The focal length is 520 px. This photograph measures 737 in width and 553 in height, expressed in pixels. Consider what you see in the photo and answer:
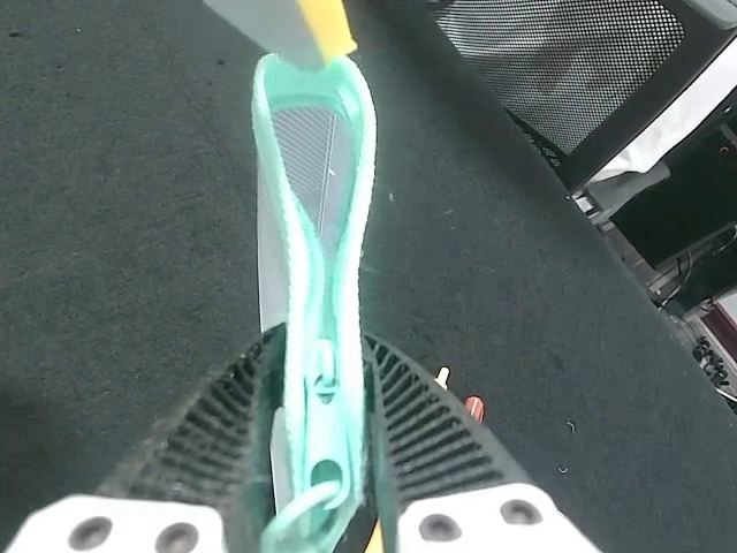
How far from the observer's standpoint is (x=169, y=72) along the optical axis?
1.265 ft

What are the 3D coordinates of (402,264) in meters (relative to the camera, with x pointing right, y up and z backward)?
(0.030, 0.003, -0.383)

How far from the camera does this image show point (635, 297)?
45.4cm

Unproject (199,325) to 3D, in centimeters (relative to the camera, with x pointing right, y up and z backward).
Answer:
(-9.7, -3.4, -31.2)

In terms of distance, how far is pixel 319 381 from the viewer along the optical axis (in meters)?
0.116

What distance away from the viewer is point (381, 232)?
39.0 cm

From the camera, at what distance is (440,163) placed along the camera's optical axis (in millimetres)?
444

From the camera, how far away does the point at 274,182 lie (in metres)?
0.123

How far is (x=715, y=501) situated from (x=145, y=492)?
17.56 inches

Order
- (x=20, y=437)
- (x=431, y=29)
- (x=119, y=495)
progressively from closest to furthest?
(x=119, y=495) → (x=20, y=437) → (x=431, y=29)

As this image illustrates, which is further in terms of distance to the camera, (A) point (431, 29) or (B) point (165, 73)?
(A) point (431, 29)

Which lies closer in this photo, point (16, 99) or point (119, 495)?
point (119, 495)

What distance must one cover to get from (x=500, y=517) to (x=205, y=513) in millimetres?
43

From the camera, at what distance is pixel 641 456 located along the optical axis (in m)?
0.381

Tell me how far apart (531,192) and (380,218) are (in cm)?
15.9

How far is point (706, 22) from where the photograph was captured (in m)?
0.432

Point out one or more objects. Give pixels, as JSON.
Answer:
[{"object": "mesh chair", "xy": [552, 70]}]

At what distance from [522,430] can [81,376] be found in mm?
274
